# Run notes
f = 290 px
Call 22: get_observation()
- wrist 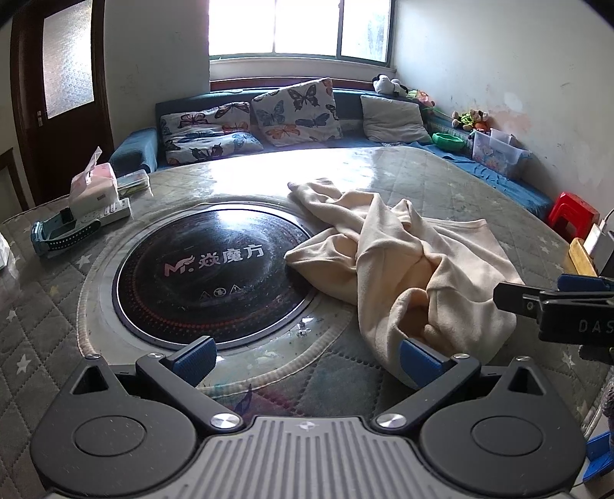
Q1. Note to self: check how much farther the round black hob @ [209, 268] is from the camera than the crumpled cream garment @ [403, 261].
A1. approximately 63 millimeters

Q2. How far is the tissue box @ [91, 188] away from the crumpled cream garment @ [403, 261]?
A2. approximately 453 millimeters

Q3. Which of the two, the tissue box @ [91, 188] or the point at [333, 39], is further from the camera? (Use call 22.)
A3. the point at [333, 39]

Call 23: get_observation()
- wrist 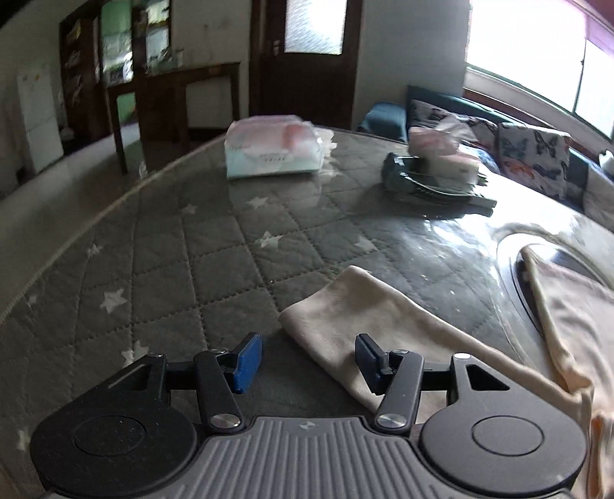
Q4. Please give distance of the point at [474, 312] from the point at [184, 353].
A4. approximately 219 millimeters

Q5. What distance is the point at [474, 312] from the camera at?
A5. approximately 204 millimeters

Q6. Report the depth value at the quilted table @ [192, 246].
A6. approximately 239 millimeters

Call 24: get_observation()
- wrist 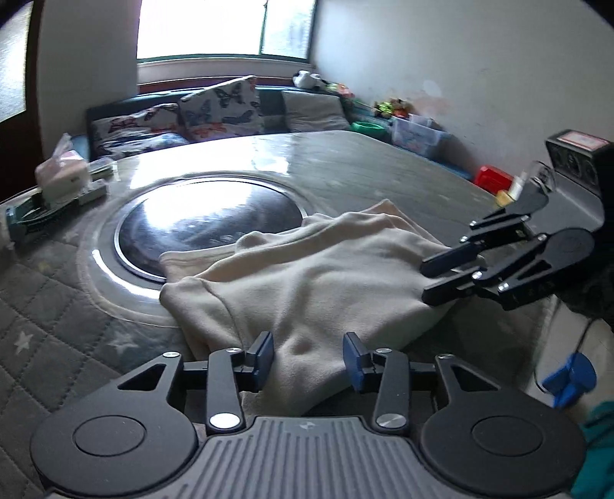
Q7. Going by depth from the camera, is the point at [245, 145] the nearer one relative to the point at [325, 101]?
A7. yes

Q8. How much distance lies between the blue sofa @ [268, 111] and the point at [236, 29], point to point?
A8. approximately 1267 millimeters

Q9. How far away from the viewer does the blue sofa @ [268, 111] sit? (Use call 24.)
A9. approximately 2061 millimeters

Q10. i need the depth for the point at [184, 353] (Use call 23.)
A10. approximately 163 millimeters

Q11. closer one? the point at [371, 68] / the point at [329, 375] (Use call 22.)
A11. the point at [329, 375]

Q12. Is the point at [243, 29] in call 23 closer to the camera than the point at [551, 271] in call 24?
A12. no

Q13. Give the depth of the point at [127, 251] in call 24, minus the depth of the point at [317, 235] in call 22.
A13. -65 millimeters

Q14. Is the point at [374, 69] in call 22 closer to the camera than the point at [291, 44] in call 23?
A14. no

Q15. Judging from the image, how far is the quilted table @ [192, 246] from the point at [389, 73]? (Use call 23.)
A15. approximately 2026 millimeters

